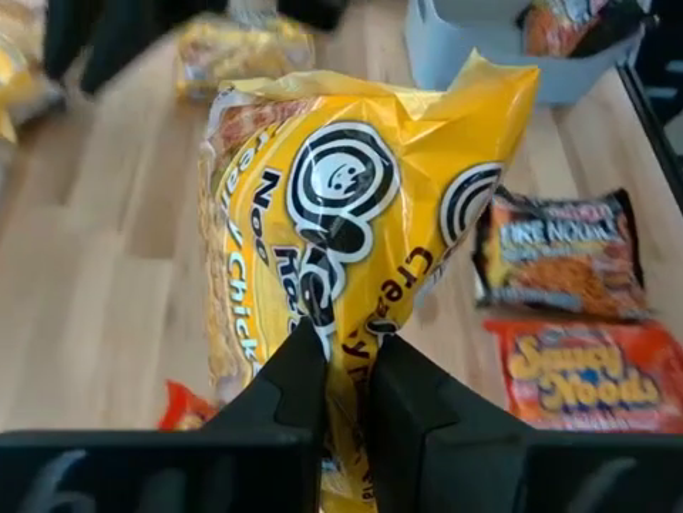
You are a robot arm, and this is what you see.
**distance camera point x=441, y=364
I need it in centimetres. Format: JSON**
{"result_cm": 34.3}

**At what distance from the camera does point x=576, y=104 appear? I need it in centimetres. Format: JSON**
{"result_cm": 50.7}

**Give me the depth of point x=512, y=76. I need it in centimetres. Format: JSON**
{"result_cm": 8.3}

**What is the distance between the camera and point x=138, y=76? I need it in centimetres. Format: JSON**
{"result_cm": 43.7}

